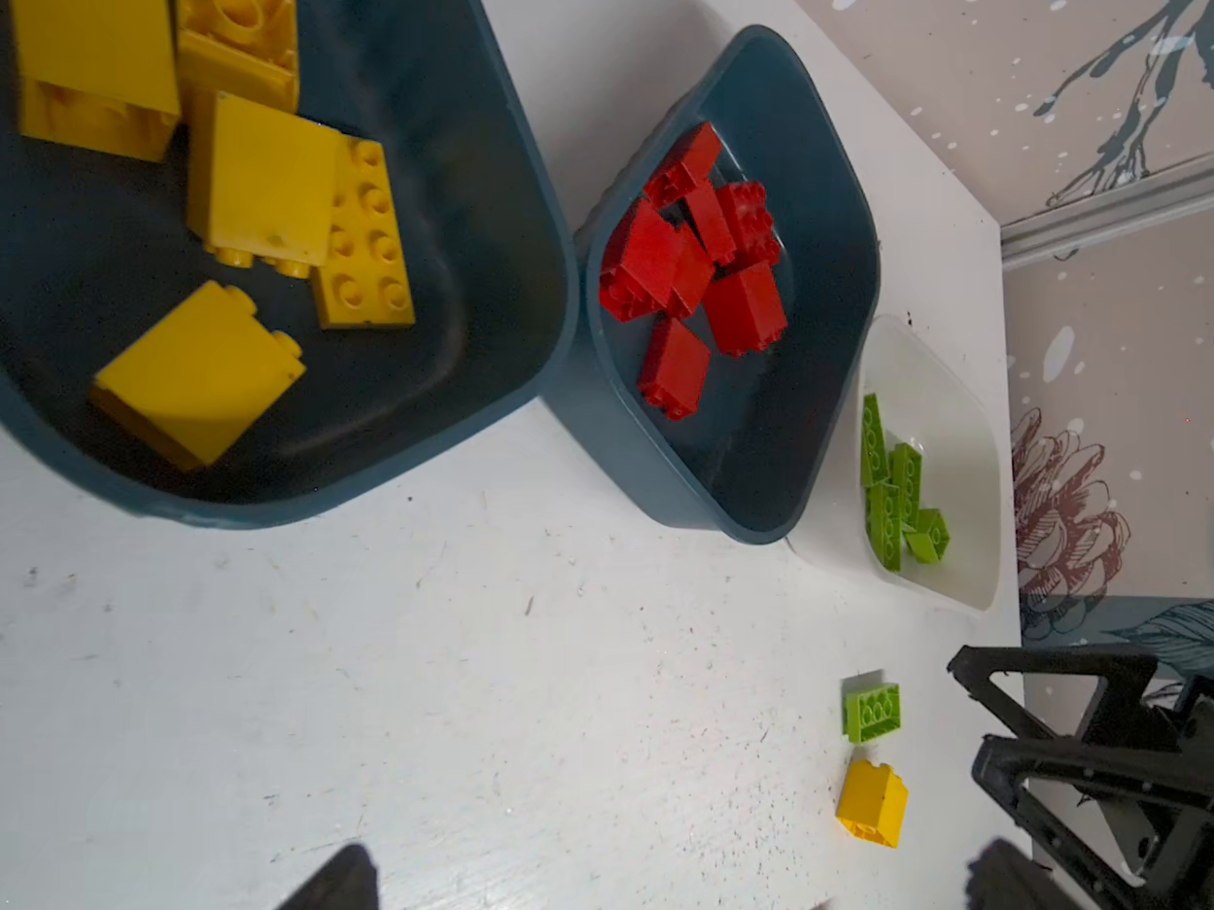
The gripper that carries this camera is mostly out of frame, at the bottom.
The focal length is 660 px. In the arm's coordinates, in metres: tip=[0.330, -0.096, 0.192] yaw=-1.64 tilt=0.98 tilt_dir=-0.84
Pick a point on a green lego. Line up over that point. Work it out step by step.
Green lego: at (874, 709)
Spot straight below the gripper: (272, 732)
Error right in the image ≈ 0.390 m
Error up in the image ≈ -0.027 m (measured parallel to the ground, though from here the point appears above the landing spot)
Image right, in the arm's axes = (cos(yaw), sin(yaw)) = (cos(-1.64), sin(-1.64)) = (-0.069, -0.998)
Image up, in the arm's axes = (-sin(yaw), cos(yaw)) = (0.998, -0.069)
Move = error right × image right + error up × image up = 0.390 × (-0.069, -0.998) + (-0.027) × (0.998, -0.069) = (-0.054, -0.387) m
New position = tip + move = (0.330, -0.096) + (-0.054, -0.387) = (0.276, -0.483) m
Distance to move = √((-0.054)² + (-0.387)²) = 0.391 m
Lined up to begin with (within 0.02 m)? 0.391 ≥ 0.02, so no
